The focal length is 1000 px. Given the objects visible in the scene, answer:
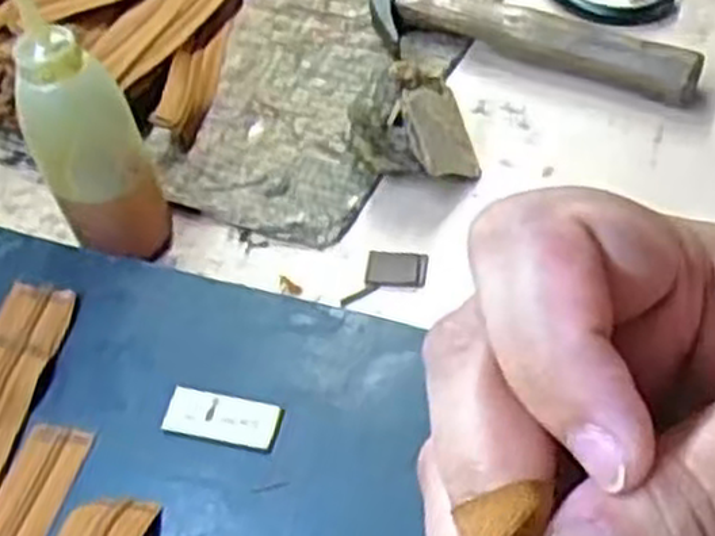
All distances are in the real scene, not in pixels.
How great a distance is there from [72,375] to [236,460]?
9.2 cm

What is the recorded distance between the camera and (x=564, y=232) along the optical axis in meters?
0.163

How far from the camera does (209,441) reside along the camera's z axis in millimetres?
426

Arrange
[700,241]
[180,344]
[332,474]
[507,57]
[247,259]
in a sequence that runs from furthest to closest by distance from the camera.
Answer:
[507,57] → [247,259] → [180,344] → [332,474] → [700,241]

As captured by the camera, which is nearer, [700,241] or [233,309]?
[700,241]

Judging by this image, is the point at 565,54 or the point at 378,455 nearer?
the point at 378,455

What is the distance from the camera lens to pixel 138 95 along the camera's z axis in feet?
1.828

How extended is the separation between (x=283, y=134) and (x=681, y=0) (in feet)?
0.837

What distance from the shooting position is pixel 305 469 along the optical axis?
0.414m

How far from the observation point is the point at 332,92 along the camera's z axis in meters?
0.580

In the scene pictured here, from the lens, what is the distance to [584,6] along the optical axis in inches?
23.75

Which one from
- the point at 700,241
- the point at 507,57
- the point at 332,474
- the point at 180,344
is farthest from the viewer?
the point at 507,57

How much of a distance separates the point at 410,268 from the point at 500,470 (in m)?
0.339

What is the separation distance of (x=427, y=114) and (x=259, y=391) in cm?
16.6

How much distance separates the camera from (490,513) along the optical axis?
0.502 ft

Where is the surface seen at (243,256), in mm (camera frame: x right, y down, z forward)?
(-59, -6, 517)

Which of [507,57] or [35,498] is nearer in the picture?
[35,498]

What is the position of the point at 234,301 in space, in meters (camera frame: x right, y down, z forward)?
(-0.057, 0.015, 0.471)

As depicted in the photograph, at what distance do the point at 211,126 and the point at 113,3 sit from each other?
0.100 meters

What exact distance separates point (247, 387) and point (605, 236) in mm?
292

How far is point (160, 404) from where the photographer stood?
17.38 inches

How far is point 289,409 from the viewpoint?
0.430m

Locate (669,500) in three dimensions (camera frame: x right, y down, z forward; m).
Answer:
(0.049, 0.037, 0.157)
